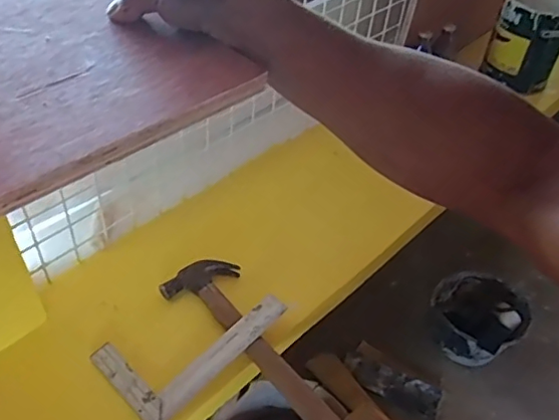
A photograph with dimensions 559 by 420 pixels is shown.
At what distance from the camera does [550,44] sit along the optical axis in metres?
1.268

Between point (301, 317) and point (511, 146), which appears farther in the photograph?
point (301, 317)

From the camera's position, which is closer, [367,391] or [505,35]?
[505,35]

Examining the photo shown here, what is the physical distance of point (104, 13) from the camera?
430 mm

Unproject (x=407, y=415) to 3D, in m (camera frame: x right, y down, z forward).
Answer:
(0.344, 0.551, 1.522)

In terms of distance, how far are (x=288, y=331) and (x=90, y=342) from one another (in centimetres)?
31.6

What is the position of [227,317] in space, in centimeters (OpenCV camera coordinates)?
(-8.1, 16.5, 86.9)

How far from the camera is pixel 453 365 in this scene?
5.416 feet

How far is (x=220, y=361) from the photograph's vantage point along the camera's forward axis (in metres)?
0.818

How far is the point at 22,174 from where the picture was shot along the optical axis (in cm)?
30.3

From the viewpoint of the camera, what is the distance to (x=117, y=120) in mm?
342

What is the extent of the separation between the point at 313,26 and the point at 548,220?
19.7 cm

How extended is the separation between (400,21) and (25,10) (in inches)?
38.20

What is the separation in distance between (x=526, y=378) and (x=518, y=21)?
93.3 cm

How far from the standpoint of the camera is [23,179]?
0.990 ft

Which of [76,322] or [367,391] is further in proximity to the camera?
[367,391]

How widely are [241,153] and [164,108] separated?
75.9 cm

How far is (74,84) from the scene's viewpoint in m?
0.364

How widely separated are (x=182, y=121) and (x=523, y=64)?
1196 mm

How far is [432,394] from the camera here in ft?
5.199

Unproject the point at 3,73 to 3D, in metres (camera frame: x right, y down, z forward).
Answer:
(-0.182, -0.090, 0.368)

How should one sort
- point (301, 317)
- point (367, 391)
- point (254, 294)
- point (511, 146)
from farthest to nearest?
point (367, 391) → point (254, 294) → point (301, 317) → point (511, 146)

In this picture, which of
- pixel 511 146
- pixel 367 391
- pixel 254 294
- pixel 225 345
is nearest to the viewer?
pixel 511 146
